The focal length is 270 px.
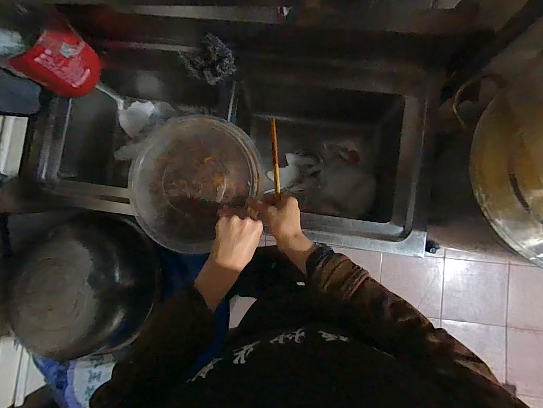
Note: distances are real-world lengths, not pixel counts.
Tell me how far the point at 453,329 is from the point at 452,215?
3.509 feet

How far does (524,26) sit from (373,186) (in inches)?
17.06

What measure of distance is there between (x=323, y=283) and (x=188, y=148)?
1.239ft

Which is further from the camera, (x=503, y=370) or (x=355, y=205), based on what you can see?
(x=503, y=370)

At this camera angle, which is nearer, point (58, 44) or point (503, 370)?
point (58, 44)

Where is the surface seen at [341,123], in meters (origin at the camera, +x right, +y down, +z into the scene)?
(0.211, -0.241, 0.802)

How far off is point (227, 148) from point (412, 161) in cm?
41.9

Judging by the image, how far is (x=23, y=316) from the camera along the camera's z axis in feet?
1.99

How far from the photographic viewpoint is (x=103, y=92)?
81.8 centimetres

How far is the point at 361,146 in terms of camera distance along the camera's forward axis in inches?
31.24

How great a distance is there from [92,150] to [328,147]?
729 mm

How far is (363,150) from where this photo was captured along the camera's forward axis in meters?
0.79

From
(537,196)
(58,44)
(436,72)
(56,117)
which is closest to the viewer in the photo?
(537,196)

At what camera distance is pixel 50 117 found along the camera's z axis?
703mm

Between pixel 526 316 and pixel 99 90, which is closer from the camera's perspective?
pixel 99 90

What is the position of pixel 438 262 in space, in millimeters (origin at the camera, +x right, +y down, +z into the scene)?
(876, 308, 1402)

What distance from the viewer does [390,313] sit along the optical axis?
0.34 metres

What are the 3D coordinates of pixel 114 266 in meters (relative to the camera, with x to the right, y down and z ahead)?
(-0.372, 0.148, 0.631)

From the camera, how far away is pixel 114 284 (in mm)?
623

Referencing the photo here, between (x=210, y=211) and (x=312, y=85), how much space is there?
0.49 meters

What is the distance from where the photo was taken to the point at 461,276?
140.1 centimetres

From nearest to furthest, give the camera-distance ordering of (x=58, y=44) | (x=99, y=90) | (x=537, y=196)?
1. (x=537, y=196)
2. (x=58, y=44)
3. (x=99, y=90)

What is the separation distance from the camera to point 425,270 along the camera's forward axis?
1.40 meters
